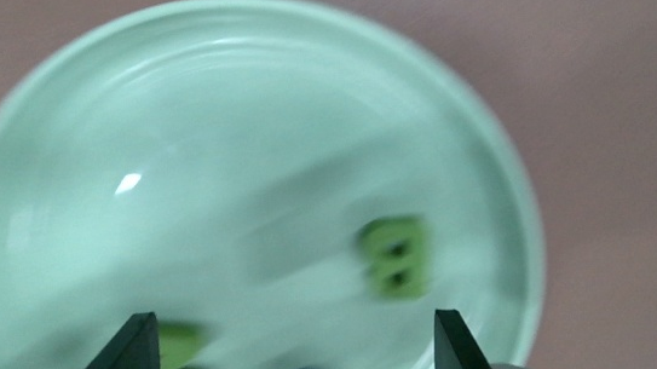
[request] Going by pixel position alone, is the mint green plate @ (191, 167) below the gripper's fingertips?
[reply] no
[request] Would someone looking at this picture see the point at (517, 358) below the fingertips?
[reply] yes
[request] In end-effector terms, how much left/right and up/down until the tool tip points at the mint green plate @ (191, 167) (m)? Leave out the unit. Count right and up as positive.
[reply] (-0.038, +0.052)
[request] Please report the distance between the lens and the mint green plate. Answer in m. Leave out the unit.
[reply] 0.171
